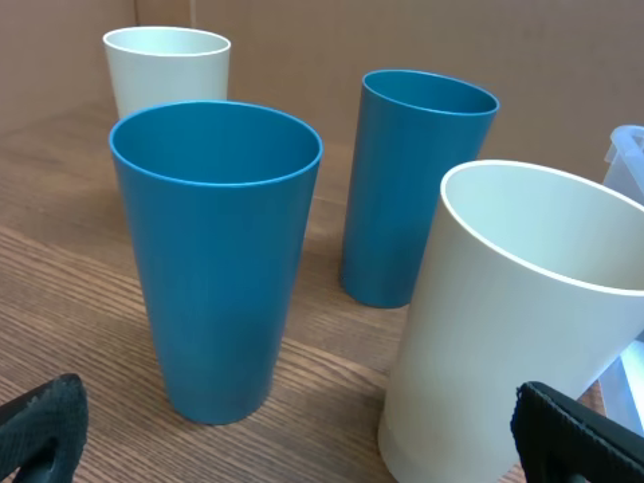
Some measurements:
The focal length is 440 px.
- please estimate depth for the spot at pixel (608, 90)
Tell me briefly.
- About 488mm from the camera.
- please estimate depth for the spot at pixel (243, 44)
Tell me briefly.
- About 600mm from the camera.
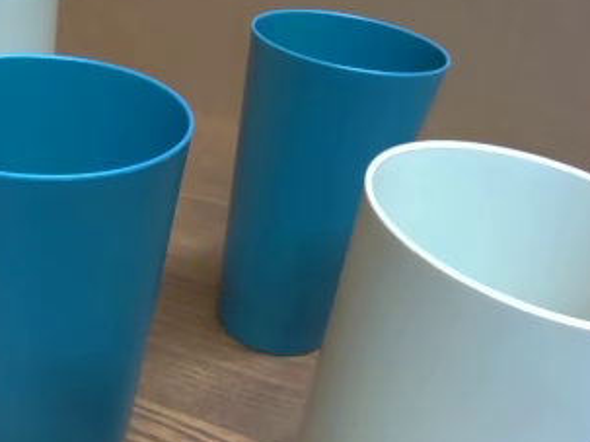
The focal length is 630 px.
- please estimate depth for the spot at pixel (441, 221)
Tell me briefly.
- About 224mm from the camera.
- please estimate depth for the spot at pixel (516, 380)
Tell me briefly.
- About 154mm from the camera.
